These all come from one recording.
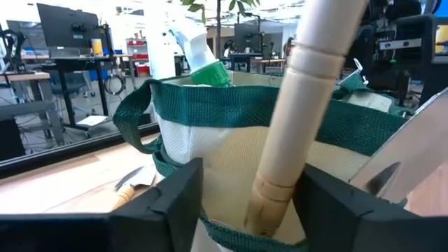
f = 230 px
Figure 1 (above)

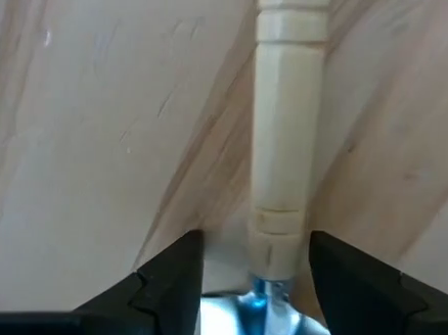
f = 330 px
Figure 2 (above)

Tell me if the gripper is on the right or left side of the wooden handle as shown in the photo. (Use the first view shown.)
Right
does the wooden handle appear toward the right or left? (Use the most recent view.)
Right
